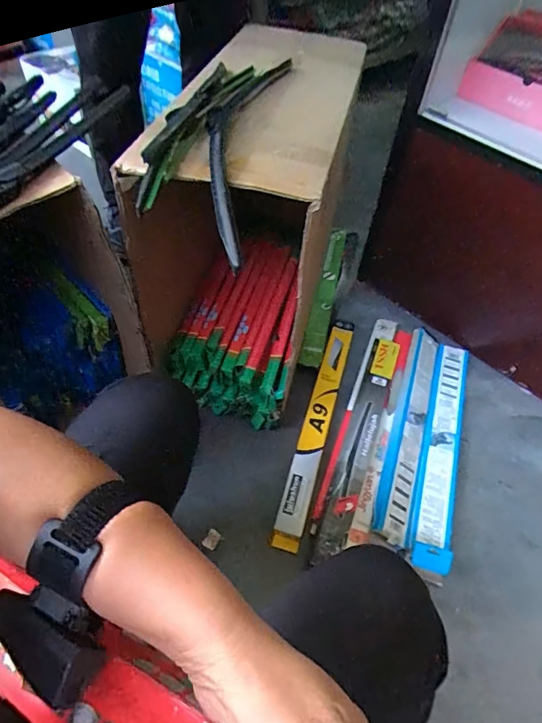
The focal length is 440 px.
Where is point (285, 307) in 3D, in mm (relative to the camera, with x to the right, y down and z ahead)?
(33, -125, 1014)

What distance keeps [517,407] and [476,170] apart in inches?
21.81

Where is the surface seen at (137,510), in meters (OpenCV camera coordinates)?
(-0.075, 0.084, 0.248)

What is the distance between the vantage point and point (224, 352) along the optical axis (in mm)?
915

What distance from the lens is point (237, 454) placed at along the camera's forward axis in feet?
3.037

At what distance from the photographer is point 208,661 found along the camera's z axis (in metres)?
0.212

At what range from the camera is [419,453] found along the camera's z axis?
0.882 metres

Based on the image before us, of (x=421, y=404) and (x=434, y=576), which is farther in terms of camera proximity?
(x=421, y=404)

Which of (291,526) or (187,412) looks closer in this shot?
(187,412)

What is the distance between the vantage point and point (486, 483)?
2.909 ft

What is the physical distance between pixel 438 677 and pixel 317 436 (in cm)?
53.5

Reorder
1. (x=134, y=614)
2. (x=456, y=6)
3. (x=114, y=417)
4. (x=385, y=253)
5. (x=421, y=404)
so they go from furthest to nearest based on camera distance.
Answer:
1. (x=385, y=253)
2. (x=421, y=404)
3. (x=456, y=6)
4. (x=114, y=417)
5. (x=134, y=614)

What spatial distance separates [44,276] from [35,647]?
2.224 feet

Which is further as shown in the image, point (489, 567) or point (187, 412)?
point (489, 567)

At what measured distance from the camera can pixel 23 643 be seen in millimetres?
235

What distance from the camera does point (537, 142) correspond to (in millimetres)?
942

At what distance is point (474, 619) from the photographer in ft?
2.524

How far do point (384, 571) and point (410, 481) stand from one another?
0.453 meters

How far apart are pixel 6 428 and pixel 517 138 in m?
1.079

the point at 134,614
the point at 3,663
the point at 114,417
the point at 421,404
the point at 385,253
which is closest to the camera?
the point at 134,614

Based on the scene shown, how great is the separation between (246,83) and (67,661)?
2.838 ft

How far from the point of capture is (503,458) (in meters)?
0.935

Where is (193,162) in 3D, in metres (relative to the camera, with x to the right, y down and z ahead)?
(-0.103, -0.266, 0.589)
